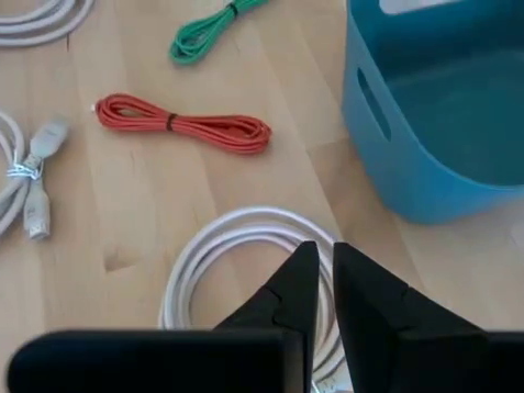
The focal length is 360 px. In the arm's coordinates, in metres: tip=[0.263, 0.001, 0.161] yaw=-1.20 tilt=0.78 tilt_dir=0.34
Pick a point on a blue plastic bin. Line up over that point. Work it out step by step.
Blue plastic bin: pixel (471, 99)
Spot straight below the gripper: (301, 315)
Gap right in the image ≈ 0.170 m
Gap up in the image ≈ 0.203 m
Image right, in the arm's axes = (cos(yaw), sin(yaw)) = (cos(-1.20), sin(-1.20)) = (0.362, -0.932)
Image up, in the arm's axes = (-sin(yaw), cos(yaw)) = (0.932, 0.362)
Move = gap right × image right + gap up × image up = 0.170 × (0.362, -0.932) + 0.203 × (0.932, 0.362) = (0.251, -0.085) m
New position = tip + move = (0.263, 0.001) + (0.251, -0.085) = (0.514, -0.084) m
Length of the move = √(0.251² + (-0.085)²) = 0.265 m
Lined up before the move (within 0.02 m)? 0.265 ≥ 0.02, so no
